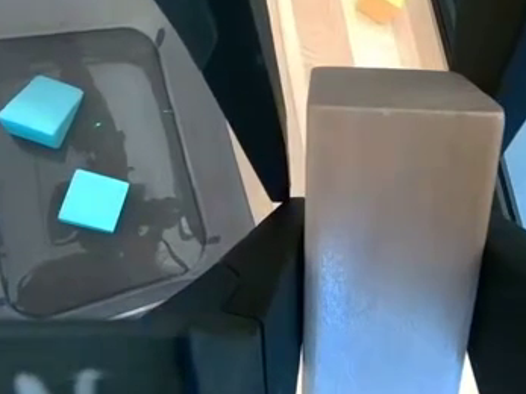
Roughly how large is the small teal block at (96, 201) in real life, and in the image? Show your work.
Physical size ≈ 3.1 cm
Opposite edges: (67, 192), (120, 210)
Size in the image = √((120 − 67)² + (210 − 192)²) = 56 px
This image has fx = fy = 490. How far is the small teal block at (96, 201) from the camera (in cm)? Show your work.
Depth = focal length × physical size / size in the image = 490 × 3.1 / 56 = 27.1 cm
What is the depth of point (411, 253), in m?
0.081
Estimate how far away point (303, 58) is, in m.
0.402
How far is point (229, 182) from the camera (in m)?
0.343
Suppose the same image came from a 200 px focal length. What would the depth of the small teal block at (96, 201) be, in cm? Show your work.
Depth = focal length × physical size / size in the image = 200 × 3.1 / 56 = 11.1 cm
